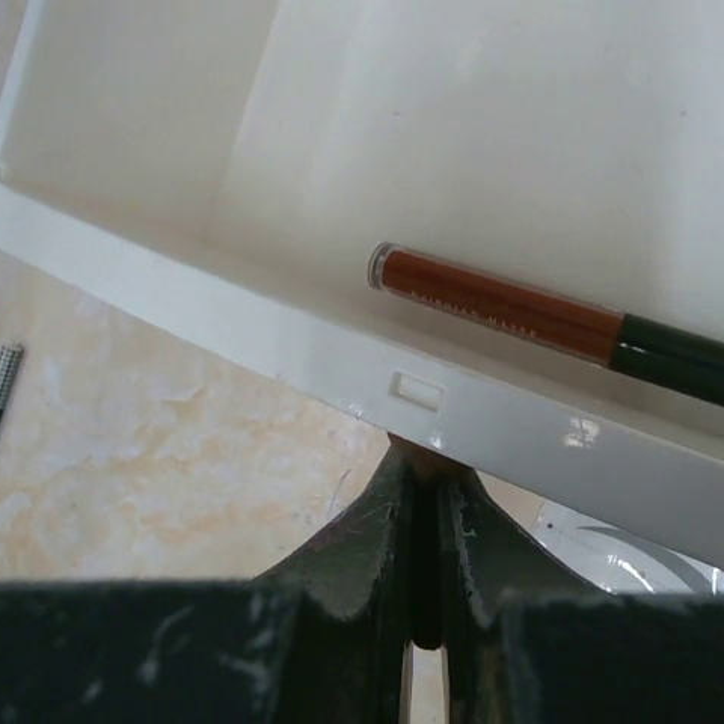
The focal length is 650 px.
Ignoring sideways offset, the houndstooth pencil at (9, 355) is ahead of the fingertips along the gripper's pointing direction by 15 centimetres.
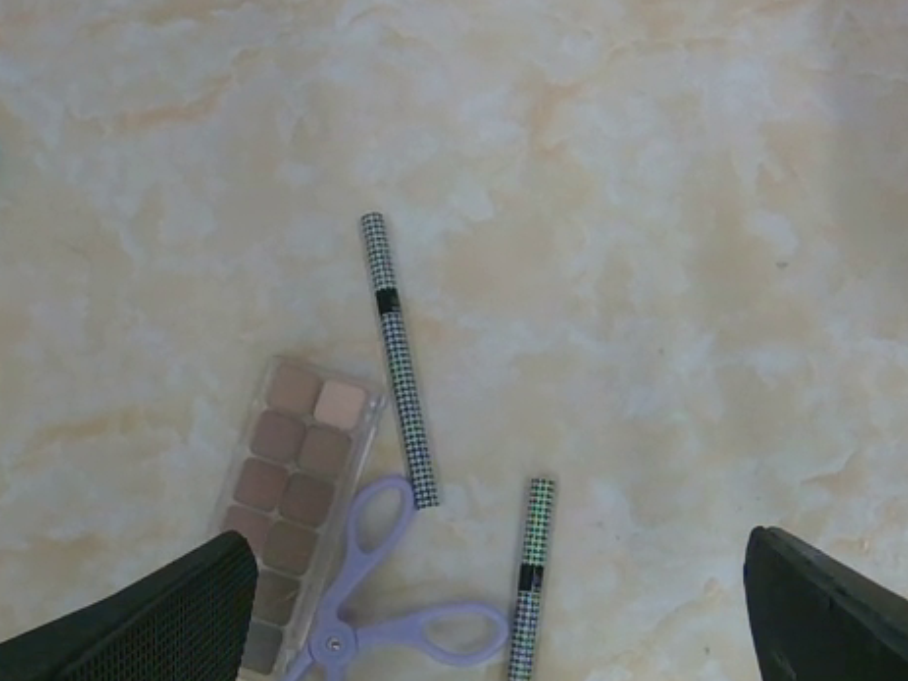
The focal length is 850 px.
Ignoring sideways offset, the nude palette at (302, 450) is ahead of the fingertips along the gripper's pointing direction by 14 centimetres.
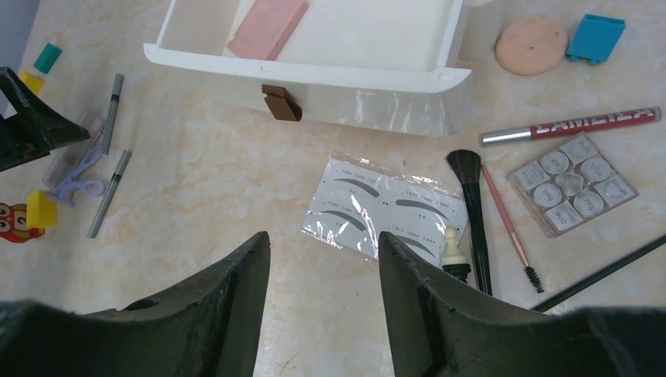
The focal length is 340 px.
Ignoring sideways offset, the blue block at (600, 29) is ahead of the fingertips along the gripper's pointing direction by 20 centimetres.
